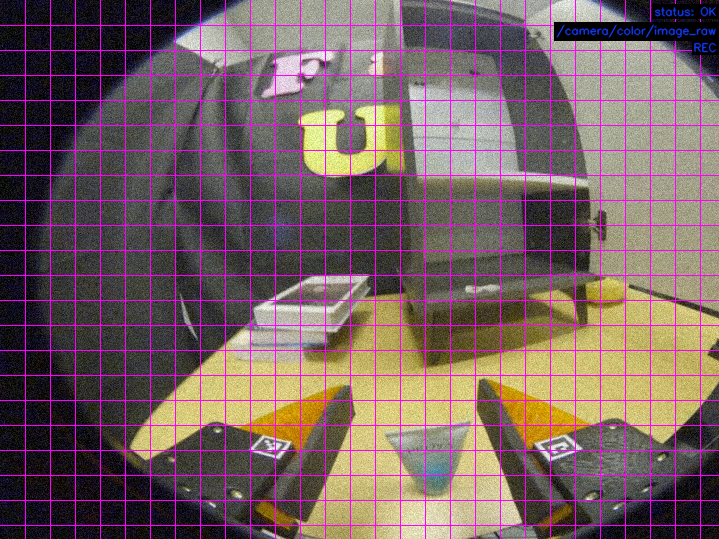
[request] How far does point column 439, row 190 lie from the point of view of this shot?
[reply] 18.3 inches
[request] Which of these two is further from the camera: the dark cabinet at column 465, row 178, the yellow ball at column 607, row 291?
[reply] the yellow ball
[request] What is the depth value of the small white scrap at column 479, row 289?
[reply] 14.0 inches
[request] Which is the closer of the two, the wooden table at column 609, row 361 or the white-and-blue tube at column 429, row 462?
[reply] the white-and-blue tube
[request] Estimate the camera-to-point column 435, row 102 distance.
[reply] 19.4 inches
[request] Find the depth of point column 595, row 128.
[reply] 8.5 inches
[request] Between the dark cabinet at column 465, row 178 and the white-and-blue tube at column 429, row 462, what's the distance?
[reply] 14.8 inches
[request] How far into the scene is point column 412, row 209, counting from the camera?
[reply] 12.8 inches
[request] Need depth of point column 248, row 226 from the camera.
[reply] 31.7 inches
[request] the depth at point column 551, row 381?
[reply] 10.3 inches
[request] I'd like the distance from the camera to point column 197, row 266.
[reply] 32.3 inches
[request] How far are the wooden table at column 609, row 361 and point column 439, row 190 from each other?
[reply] 19.2 inches
